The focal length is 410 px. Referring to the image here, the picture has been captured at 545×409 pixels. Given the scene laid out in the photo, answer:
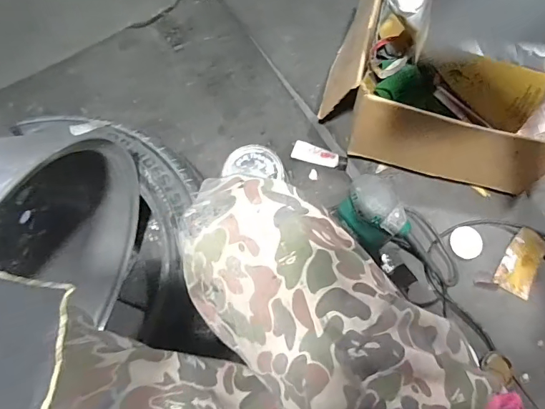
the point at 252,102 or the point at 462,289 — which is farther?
the point at 252,102

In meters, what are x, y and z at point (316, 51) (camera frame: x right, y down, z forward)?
(0.093, -0.324, 0.834)

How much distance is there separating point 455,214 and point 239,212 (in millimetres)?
571

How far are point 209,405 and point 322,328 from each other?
0.605 feet

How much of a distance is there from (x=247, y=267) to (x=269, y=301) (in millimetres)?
33

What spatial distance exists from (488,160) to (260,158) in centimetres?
38.0

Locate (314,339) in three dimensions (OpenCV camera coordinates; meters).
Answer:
(0.036, 0.109, 0.350)

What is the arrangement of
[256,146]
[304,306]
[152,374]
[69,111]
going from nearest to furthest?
[304,306] < [152,374] < [256,146] < [69,111]

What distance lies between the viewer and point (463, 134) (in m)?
0.613

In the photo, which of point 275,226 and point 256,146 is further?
point 256,146

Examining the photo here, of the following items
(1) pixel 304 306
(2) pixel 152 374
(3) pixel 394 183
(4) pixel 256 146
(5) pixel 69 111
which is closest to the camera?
(1) pixel 304 306

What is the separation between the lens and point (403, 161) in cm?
74.2

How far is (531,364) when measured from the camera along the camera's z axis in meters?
0.695

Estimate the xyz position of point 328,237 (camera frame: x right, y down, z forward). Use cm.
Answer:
(5.4, 2.9, 38.5)

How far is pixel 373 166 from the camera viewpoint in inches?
31.63

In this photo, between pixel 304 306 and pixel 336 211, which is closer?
pixel 304 306

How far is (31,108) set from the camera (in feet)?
2.910

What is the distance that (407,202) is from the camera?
2.618ft

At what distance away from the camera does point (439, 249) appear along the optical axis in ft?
2.466

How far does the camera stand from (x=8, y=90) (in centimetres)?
86.7

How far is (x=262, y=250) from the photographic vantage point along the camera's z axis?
0.348 m

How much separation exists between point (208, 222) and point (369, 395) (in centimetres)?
19.5

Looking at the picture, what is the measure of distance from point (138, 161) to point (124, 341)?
0.314 m
